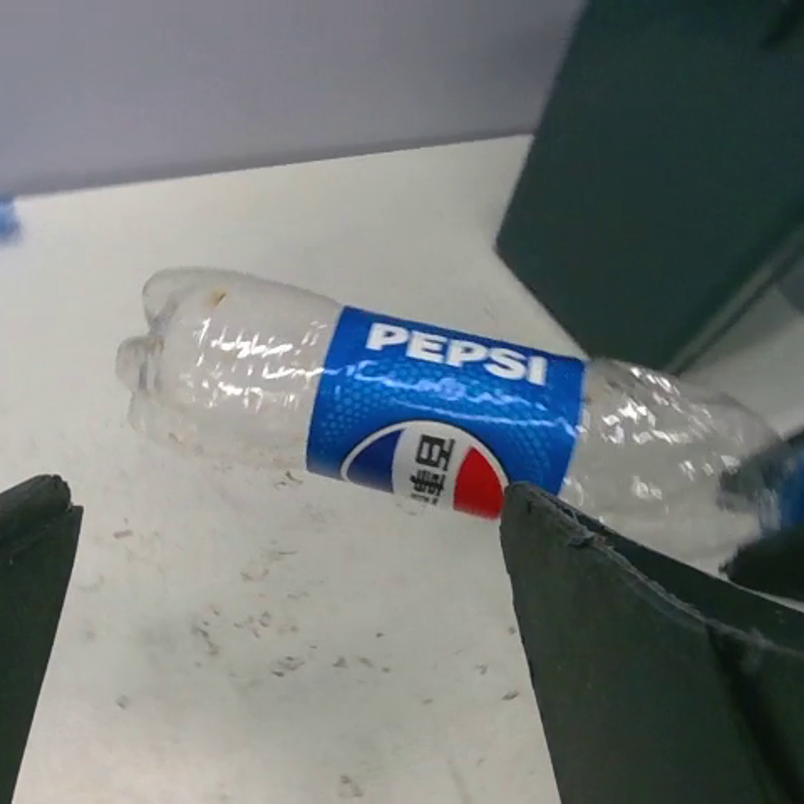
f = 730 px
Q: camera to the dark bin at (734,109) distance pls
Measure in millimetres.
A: 454 mm
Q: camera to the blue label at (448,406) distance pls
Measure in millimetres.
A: 207 mm
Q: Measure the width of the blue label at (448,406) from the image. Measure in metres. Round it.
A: 0.05 m
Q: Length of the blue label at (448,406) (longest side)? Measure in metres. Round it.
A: 0.07 m
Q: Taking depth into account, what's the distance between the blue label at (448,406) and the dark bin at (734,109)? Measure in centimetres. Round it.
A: 39 cm
